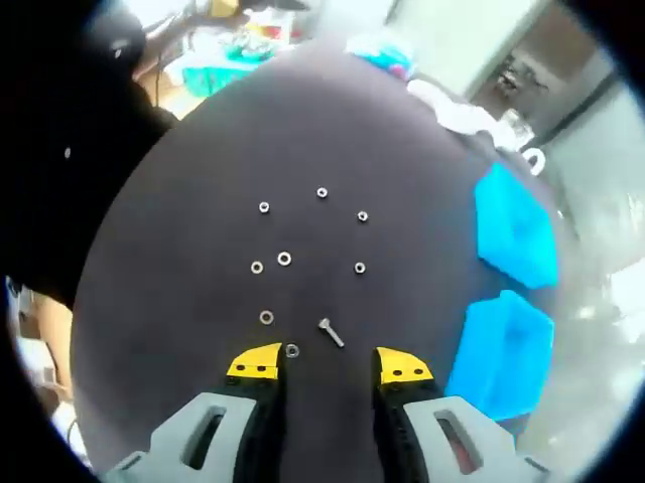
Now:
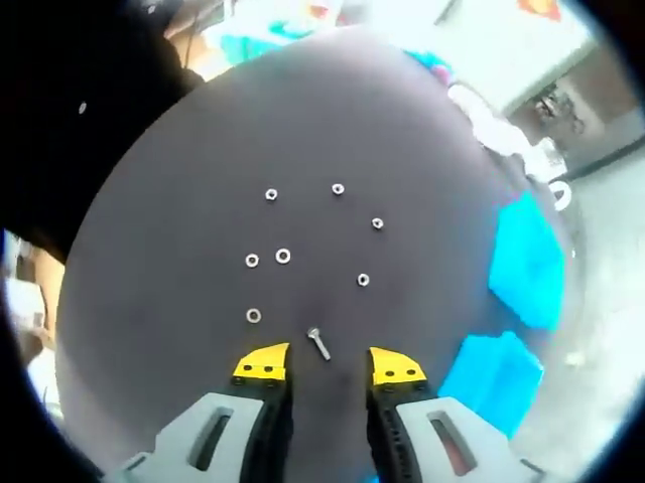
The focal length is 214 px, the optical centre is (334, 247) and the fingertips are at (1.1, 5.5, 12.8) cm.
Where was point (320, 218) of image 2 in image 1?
[312, 220]
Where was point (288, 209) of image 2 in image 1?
[281, 217]
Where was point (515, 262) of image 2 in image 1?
[500, 229]
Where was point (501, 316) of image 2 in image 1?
[498, 282]
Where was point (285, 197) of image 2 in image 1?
[277, 207]
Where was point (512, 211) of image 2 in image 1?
[487, 184]
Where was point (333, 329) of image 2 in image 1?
[340, 319]
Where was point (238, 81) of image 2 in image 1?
[215, 108]
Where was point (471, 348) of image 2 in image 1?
[476, 316]
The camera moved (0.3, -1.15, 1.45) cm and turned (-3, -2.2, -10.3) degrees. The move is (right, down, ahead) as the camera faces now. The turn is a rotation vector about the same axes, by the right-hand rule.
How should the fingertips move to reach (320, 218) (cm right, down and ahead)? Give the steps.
Match in image 1: (312, 220)
Lens distortion: small
Corrected for the turn = (312, 220) rotated by (3, 2.2, 10.3) degrees = (326, 206)
Disparity in y = 206 − 218 = -12 px
Pixels from centre = 206 − 247 = -41 px
Depth = (focal length × move down − pixels from centre × move ahead) / disparity = (214 × (-1.15) − (-41) × 1.45) / (-12) = (-246.1 − (-59.45)) / (-12) = -186.65 / (-12) = 15.6 cm
Right of the camera = (x − centre x) × depth / focal length = (320 − 334) × 15.6 / 214 = -1.0 cm
Down from the camera = (y − centre y) × depth / focal length = (218 − 247) × 15.6 / 214 = -2.1 cm
From the fingertips = (right, down, depth) − fingertips = (-1.0, -2.1, 15.6) − (1.1, 5.5, 12.8) = (-2.1, -7.6, 2.8) cm
Would the fingertips close on that exact spot? no
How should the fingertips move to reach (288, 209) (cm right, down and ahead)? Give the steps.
Match in image 1: (281, 217)
Lens distortion: too large to triangulate
Depth ≈ 14.6 cm
Right of the camera = (x − centre x) × depth / focal length = (288 − 334) × 14.6 / 214 = -3.1 cm
Down from the camera = (y − centre y) × depth / focal length = (209 − 247) × 14.6 / 214 = -2.6 cm
From the fingertips = (right, down, depth) − fingertips = (-3.1, -2.6, 14.6) − (1.1, 5.5, 12.8) = (-4.2, -8.1, 1.8) cm
Would the fingertips close on that exact spot? no
